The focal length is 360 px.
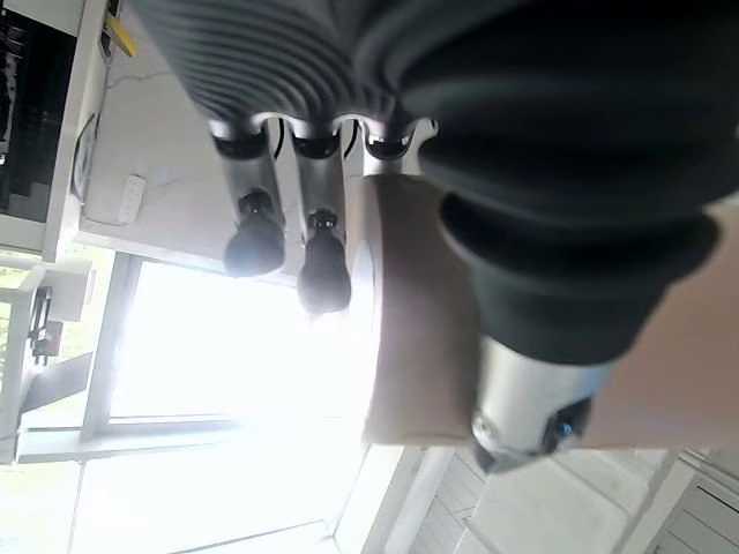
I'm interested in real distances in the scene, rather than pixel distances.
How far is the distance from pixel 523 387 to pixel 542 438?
0.053 ft

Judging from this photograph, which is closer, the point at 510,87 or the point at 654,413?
the point at 510,87

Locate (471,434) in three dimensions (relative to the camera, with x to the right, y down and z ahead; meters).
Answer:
(0.027, 0.036, 0.097)

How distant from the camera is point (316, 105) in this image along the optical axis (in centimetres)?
8.3

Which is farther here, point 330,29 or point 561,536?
point 561,536

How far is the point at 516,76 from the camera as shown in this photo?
0.044 meters

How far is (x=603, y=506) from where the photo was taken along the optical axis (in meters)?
1.278

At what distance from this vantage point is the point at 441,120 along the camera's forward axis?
0.057m

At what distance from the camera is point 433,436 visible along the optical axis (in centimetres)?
9.9

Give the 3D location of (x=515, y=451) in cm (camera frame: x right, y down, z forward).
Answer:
(3.4, 3.6, 8.4)

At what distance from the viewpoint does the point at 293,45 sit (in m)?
0.064

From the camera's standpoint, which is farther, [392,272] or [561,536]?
[561,536]

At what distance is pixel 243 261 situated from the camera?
0.382 feet

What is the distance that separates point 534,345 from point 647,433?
0.224ft

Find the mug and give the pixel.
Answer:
(422,311)

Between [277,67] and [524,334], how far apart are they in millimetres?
70

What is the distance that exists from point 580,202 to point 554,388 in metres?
0.039

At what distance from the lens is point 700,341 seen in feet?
0.317
